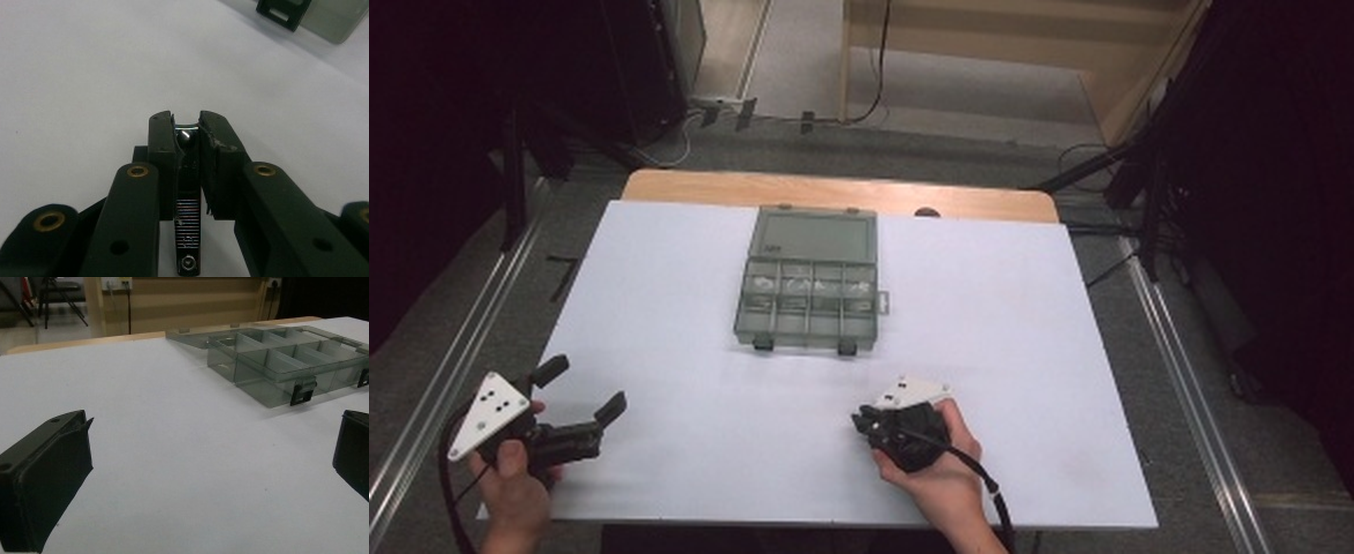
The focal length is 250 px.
Any idea how far the small silver screw at (187,262) is from pixel (205,188)? Somewhere around 2.7 centimetres.
How long would a straight line from pixel (241,127) to pixel (182,87) be? They're about 3.9 centimetres apart.
If you stretched a string from pixel (120,126) straight to pixel (245,137), how long would it be? It comes to 6.3 centimetres.
Roughly how far is pixel (76,169) from pixel (169,62) in the actual scene? I get 7.8 centimetres.
Please tell me the depth of pixel (245,137) as seen from the camera. 12.6 centimetres from the camera.
Find how much deeper pixel (182,87) is than pixel (205,188) in this image. Depth difference is 4.7 centimetres.
Give me the depth of the small silver screw at (187,262). About 8.9 centimetres.
Pixel (169,62): less than 7.5 centimetres from camera? Write 1 for yes and 0 for no. 0
